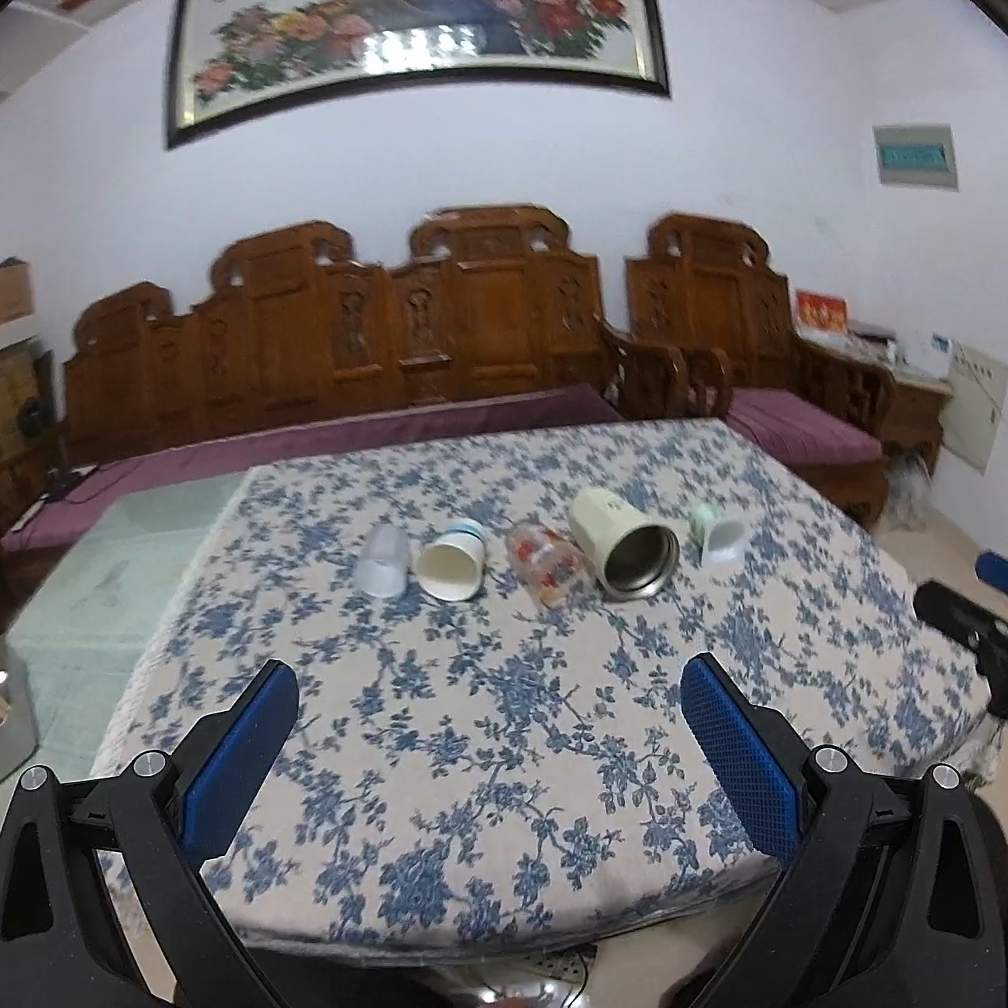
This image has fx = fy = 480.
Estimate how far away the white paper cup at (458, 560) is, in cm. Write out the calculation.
Physical size ≈ 7.0 cm
Edge pixels: (420, 554), (485, 565)
Size in the image = √((485 − 420)² + (565 − 554)²) = 66 px
Depth = focal length × physical size / size in the image = 480 × 7.0 / 66 = 50.9 cm
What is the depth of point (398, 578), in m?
0.514
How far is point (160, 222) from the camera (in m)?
1.158
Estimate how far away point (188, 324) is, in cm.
133.0
